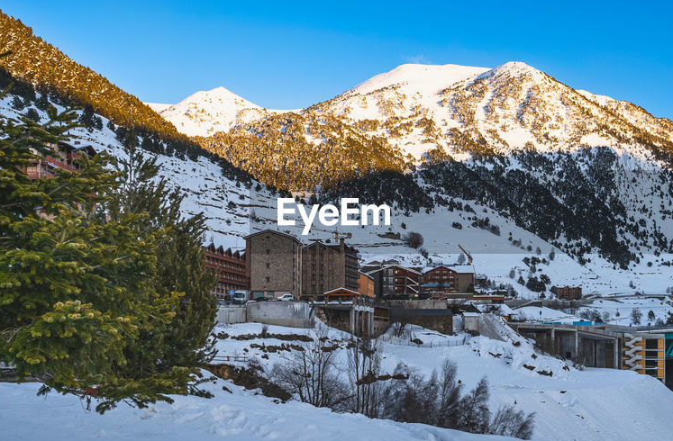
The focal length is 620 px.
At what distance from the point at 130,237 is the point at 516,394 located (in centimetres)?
4082

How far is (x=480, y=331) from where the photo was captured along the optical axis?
7327 cm

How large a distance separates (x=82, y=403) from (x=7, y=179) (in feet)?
49.7

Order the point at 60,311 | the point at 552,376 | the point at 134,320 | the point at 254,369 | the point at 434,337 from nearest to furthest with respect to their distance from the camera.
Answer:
the point at 60,311
the point at 134,320
the point at 254,369
the point at 552,376
the point at 434,337

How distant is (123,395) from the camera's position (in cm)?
918

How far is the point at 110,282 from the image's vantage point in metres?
9.05

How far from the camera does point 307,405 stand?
2605 centimetres

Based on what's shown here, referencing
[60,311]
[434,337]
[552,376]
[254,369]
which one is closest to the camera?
[60,311]

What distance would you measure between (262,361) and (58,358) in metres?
31.7

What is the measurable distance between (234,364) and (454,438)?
18.7 metres

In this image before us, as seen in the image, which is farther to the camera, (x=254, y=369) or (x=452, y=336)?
(x=452, y=336)

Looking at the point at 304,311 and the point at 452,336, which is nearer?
the point at 304,311

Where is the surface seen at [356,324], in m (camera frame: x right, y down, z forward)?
(2.21, 10.59, 63.29)

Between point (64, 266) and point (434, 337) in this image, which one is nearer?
point (64, 266)

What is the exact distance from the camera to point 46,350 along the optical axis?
7.77m

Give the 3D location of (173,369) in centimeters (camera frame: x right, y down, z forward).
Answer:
(-264, 247, 1076)

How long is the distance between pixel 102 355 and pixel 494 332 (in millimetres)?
67666

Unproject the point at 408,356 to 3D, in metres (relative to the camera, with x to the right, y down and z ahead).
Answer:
(6.18, 11.49, 51.78)

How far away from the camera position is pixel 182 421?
2059cm

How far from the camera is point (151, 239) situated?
9635 millimetres

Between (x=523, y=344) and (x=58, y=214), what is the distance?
66907 millimetres

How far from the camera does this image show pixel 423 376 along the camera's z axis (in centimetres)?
4439

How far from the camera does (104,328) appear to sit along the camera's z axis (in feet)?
25.7
